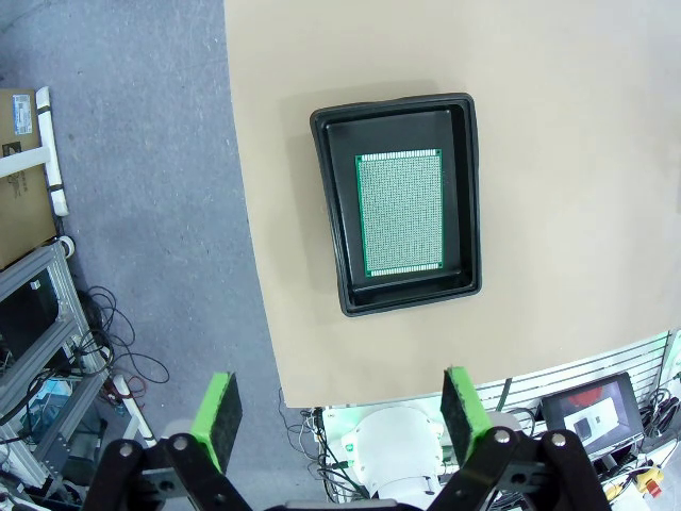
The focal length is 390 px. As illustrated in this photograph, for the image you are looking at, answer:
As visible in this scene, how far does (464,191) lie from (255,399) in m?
1.46

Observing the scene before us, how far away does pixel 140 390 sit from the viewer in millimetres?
1507

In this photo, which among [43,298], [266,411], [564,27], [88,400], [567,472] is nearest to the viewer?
[567,472]

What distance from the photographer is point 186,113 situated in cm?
109.2

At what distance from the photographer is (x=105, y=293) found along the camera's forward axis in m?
1.32

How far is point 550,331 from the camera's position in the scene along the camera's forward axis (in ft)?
1.40

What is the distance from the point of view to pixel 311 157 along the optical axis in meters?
0.33

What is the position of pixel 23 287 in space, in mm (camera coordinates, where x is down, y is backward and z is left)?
(92, -953, 1046)

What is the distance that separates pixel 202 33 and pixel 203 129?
315mm

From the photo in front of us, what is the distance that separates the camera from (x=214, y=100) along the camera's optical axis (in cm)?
108.5

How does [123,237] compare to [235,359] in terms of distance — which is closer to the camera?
[123,237]

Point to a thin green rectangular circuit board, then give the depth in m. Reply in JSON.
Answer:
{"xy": [401, 213], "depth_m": 0.356}

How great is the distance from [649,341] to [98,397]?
2.08 m

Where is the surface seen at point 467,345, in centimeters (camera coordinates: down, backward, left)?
(9.9, -42.3, -14.8)

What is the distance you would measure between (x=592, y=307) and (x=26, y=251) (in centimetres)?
150.6

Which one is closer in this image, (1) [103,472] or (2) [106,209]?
(1) [103,472]

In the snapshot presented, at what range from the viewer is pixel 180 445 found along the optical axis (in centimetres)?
9.3

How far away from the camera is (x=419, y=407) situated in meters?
0.62
